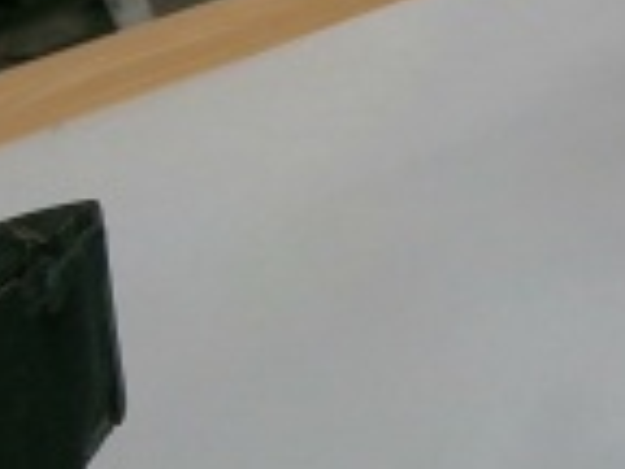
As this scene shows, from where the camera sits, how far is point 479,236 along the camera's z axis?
0.991 ft

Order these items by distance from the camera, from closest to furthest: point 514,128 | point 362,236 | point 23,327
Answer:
point 23,327
point 362,236
point 514,128

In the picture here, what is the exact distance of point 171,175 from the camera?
1.170 feet

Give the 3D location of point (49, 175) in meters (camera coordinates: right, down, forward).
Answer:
(-0.094, -0.022, 0.371)

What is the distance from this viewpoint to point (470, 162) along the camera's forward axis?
330 mm

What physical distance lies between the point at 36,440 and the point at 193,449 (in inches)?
7.33

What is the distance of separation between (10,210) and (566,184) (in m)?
0.196

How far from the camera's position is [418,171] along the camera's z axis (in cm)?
33.1

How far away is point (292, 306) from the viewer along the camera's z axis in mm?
296

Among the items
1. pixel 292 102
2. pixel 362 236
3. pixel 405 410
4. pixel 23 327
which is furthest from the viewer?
pixel 292 102

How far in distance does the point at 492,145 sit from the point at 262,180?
8.3cm

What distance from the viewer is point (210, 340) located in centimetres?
29.2

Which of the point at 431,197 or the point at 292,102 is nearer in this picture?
the point at 431,197

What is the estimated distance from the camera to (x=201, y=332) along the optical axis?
0.971 feet

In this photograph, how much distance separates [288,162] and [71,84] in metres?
0.149

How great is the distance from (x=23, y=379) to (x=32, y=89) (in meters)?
0.394

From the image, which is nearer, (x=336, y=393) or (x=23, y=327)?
(x=23, y=327)

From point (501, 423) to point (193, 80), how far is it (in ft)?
0.708

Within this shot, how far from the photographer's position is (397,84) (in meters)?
0.373

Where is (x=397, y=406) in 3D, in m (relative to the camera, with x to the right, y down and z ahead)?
(0.024, 0.047, 0.259)

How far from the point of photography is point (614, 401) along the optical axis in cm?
24.5

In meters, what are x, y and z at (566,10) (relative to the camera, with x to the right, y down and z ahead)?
(0.109, -0.097, 0.393)
